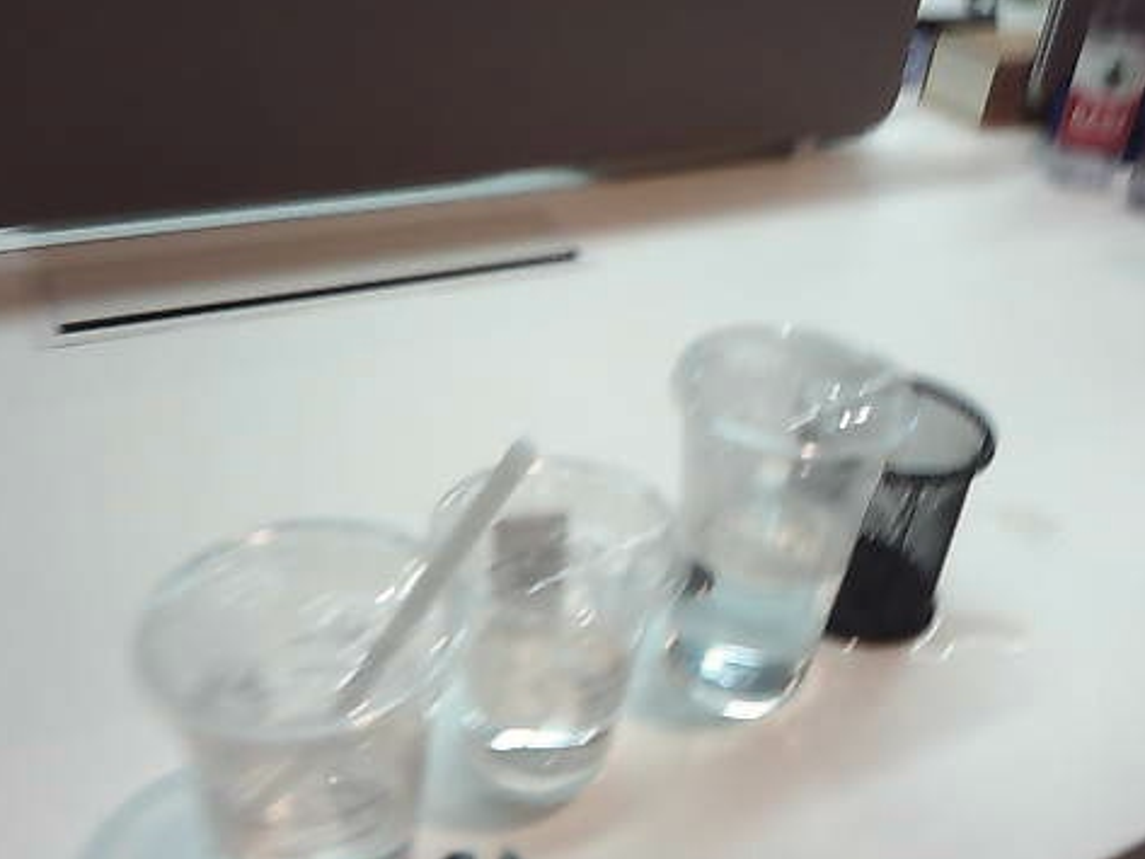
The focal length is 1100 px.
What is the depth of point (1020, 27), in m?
1.27
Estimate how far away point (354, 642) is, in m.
0.33
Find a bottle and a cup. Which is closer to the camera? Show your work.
Bottle: pixel (1119, 49), depth ≈ 99.5 cm
Cup: pixel (255, 630), depth ≈ 32.4 cm
Compare the depths: 32.4 < 99.5
Answer: cup
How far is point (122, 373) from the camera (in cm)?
66.1
